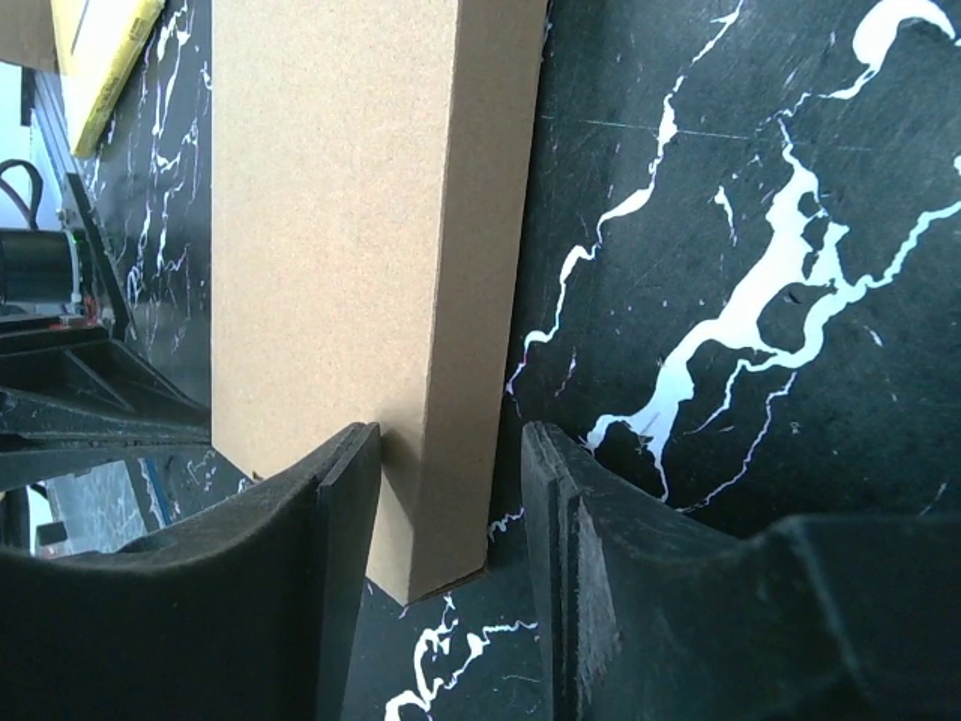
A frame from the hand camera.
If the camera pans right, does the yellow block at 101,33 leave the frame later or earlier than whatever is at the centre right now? earlier
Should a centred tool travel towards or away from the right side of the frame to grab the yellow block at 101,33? away from
